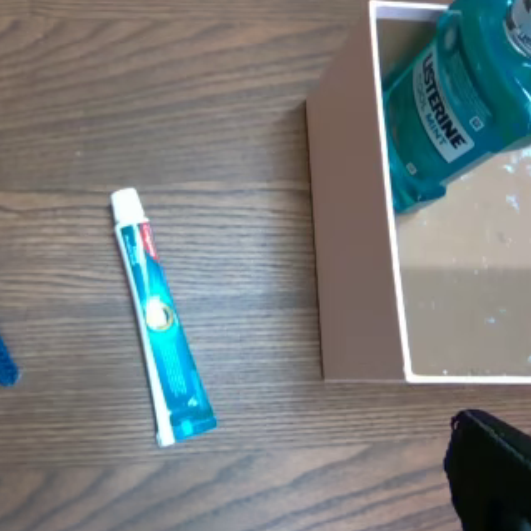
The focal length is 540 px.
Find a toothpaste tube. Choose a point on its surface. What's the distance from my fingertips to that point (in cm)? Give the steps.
Where the fingertips would meet: at (182, 429), depth: about 9.5 cm
Toothpaste tube: at (180, 401), depth: about 29.6 cm
Ahead = object depth - fingertip depth = 29.6 - 9.5 = 20.1 cm
Right of the fingertips: about -0.3 cm
Down from the fingertips: about 5.6 cm
Total distance = sqrt(ahead^2 + right^2 + down^2) = sqrt(20.1^2 + (-0.3)^2 + 5.6^2) = 20.9 cm
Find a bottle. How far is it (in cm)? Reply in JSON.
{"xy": [476, 100], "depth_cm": 24.2}
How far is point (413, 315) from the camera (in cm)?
33.3
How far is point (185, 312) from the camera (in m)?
0.319
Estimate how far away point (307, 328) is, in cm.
32.5
